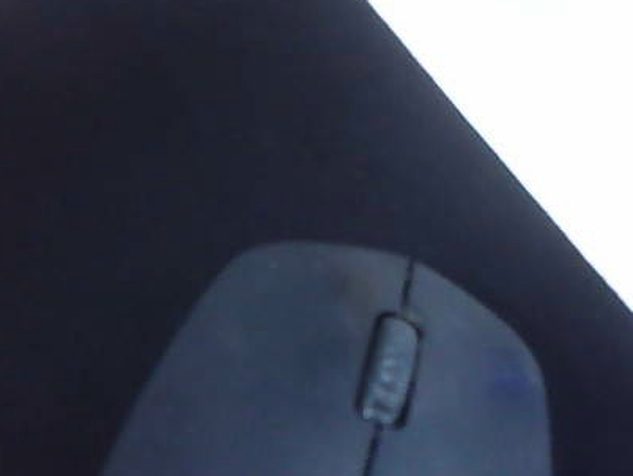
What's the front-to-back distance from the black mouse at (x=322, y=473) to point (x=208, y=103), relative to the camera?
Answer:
About 1.8 inches
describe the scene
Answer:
A computer mouse sits at the bottom of the view on a dark surface, partly cut off by the frame. A bright area fills the upper right, with a diagonal edge between it and the dark surface. The image is dim and a bit blurry.
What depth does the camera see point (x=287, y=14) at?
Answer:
About 5.8 inches
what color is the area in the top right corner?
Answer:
It's bright white.
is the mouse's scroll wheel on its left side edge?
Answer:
No, the scroll wheel is between the two buttons on top of the mouse.
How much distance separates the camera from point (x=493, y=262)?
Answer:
About 5.3 inches
